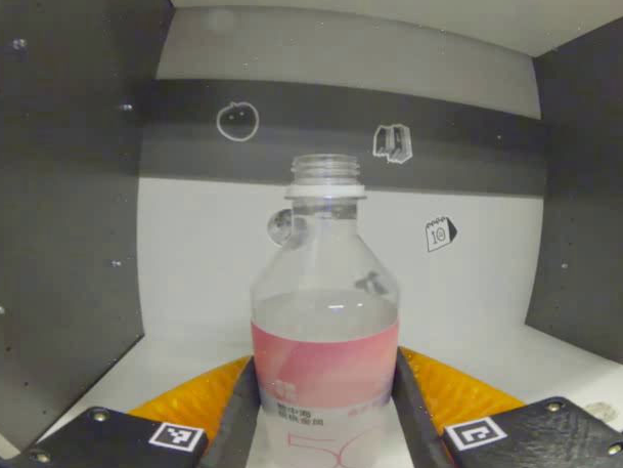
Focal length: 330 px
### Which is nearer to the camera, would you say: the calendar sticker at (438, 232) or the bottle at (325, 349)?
bottle

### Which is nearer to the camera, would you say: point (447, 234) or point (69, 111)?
point (69, 111)

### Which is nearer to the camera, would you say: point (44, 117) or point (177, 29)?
point (44, 117)

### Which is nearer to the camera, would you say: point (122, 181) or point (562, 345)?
point (122, 181)

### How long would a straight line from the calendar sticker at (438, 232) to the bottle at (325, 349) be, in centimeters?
28.1

